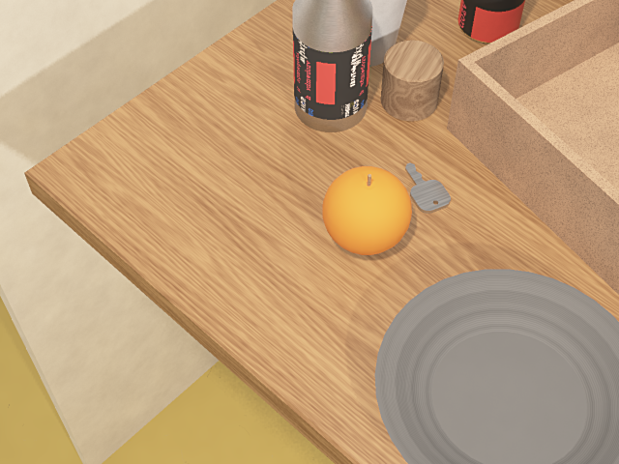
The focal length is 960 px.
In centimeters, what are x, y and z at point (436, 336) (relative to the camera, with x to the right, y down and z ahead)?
(8.5, 7.0, 64.2)

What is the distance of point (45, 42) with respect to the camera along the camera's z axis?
2.949ft

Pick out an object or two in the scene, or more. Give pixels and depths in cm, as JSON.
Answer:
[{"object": "key", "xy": [427, 192], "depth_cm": 72.2}, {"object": "cylinder", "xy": [411, 80], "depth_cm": 73.3}]

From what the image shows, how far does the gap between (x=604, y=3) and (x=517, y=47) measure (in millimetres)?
92

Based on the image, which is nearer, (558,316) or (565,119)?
(558,316)

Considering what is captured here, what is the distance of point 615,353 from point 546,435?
7.3cm

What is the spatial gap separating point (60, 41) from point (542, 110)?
17.92 inches

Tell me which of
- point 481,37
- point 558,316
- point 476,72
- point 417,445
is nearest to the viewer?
point 417,445

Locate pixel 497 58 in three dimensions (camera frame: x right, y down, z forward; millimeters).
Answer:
(141, -130, 719)

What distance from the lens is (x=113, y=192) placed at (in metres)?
0.727

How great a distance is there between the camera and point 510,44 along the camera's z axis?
28.19 inches

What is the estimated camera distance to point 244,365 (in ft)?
2.105

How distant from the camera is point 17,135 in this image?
3.093 ft

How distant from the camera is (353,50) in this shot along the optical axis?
0.697 metres

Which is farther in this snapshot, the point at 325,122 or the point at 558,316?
the point at 325,122

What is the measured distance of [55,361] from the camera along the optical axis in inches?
48.39

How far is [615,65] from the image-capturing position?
80.2cm

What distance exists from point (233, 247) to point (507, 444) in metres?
0.237
